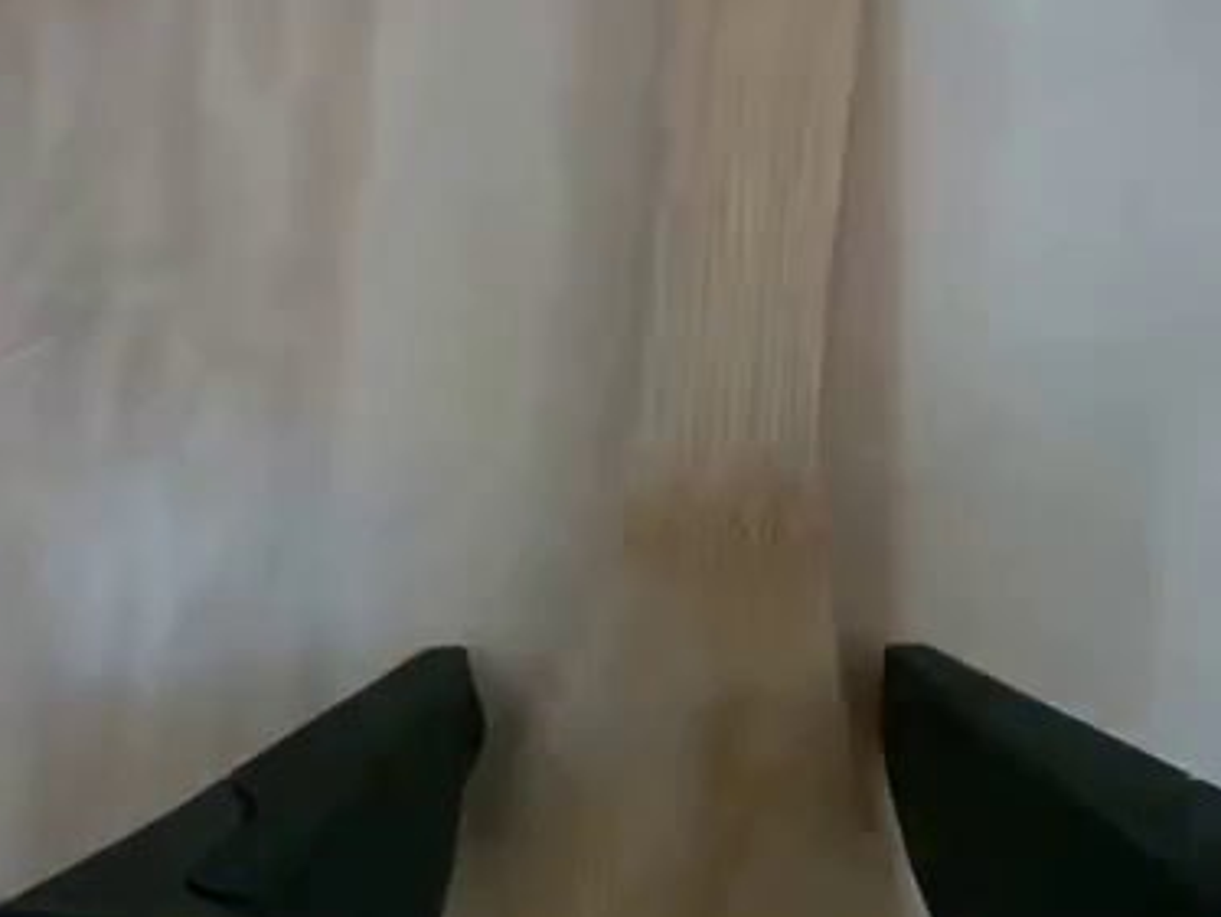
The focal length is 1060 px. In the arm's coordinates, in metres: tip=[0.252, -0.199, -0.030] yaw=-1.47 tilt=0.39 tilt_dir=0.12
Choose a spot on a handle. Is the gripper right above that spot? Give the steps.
Handle: at (674, 690)
Spot straight below the gripper: (675, 700)
Offset right in the picture ~ -0.001 m
Offset up in the picture ~ 0.002 m
Picture right, in the arm's axes = (cos(yaw), sin(yaw)) = (cos(-1.47), sin(-1.47)) = (0.101, -0.995)
Picture up, in the arm's axes = (-sin(yaw), cos(yaw)) = (0.995, 0.101)
Move = offset right * picture right + offset up * picture up = -0.001 * (0.101, -0.995) + 0.002 * (0.995, 0.101) = (0.002, 0.001) m
New position = tip + move = (0.252, -0.199) + (0.002, 0.001) = (0.254, -0.198) m
Length of the move = sqrt(0.002**2 + 0.001**2) = 0.002 m
Lined up (within 0.02 m)? 0.002 < 0.02, so yes
